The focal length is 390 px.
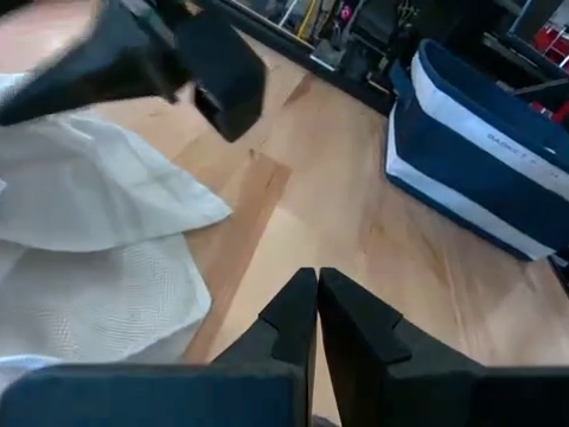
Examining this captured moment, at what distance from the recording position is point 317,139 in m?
0.54

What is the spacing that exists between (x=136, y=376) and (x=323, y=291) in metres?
0.06

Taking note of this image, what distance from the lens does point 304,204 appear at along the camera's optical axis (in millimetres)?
392

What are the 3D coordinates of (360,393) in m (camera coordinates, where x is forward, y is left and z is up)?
(0.070, -0.014, -0.033)

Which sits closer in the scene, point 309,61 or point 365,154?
point 365,154

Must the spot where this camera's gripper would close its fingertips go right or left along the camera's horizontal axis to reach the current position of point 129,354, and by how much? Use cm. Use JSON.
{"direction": "left", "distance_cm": 8.1}

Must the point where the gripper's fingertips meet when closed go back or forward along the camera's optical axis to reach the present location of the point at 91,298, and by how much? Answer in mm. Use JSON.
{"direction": "forward", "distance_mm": 73}

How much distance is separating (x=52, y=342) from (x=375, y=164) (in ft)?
1.60

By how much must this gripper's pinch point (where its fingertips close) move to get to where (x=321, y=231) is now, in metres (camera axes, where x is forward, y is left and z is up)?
(0.259, -0.026, 0.003)

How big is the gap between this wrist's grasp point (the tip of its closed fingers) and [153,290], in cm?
12.3

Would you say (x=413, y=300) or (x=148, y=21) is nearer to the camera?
(x=148, y=21)

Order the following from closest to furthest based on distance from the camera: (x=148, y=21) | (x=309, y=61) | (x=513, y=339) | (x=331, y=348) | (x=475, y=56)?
(x=331, y=348)
(x=148, y=21)
(x=513, y=339)
(x=309, y=61)
(x=475, y=56)

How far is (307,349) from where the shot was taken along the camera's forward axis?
6.3 cm

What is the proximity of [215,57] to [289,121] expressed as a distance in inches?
15.53

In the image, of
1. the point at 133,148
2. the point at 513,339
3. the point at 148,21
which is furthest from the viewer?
the point at 513,339

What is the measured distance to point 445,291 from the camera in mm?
391

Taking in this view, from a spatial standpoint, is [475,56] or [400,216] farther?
[475,56]

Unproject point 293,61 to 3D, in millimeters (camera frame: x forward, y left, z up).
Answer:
(798, -18, 316)

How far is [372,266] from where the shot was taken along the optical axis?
364 mm

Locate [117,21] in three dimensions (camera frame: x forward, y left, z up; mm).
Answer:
(164, 72, 82)

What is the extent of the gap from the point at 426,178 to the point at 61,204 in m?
0.44

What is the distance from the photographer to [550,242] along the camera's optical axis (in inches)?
20.29

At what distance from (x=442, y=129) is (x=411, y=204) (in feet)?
0.35

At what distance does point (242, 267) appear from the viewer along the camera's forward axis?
0.28 m

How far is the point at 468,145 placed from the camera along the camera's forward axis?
1.542 feet

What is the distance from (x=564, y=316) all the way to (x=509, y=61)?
94.1 cm

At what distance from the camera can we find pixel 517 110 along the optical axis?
0.69 m
